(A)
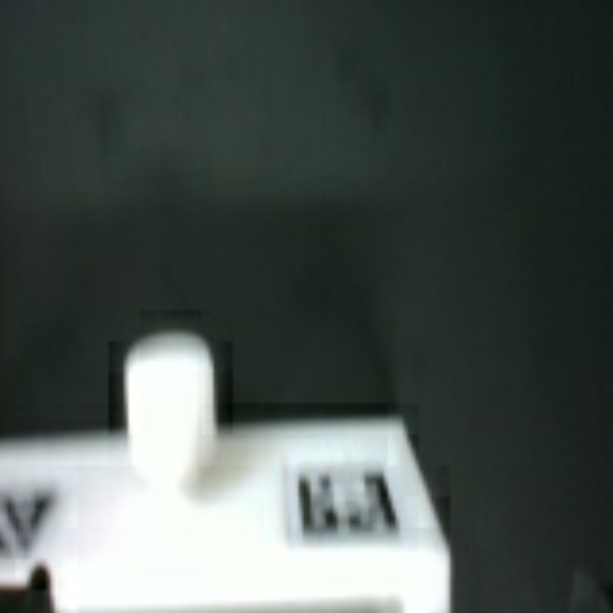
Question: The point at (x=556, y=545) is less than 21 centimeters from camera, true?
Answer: Yes

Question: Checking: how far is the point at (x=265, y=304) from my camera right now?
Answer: Around 15.7 centimeters

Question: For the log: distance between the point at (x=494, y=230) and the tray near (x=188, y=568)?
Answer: Around 9.0 centimeters

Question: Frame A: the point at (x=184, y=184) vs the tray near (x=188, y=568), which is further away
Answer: The point at (x=184, y=184)

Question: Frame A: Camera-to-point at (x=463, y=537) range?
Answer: Around 16.8 centimeters

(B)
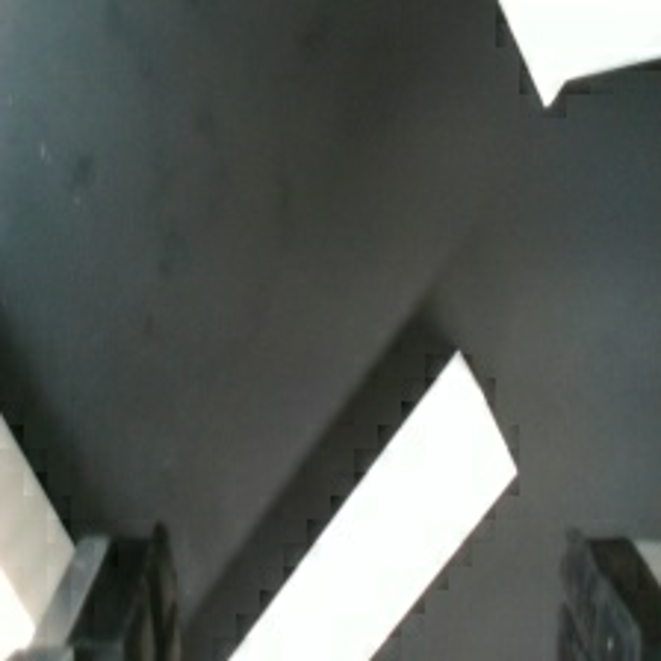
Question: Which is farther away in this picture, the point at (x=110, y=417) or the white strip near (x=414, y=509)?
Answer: The point at (x=110, y=417)

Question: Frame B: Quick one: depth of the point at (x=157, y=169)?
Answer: Around 17.6 centimeters

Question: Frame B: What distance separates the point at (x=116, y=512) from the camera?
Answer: Around 19.3 centimeters

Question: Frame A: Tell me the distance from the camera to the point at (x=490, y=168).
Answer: Around 15.5 centimeters

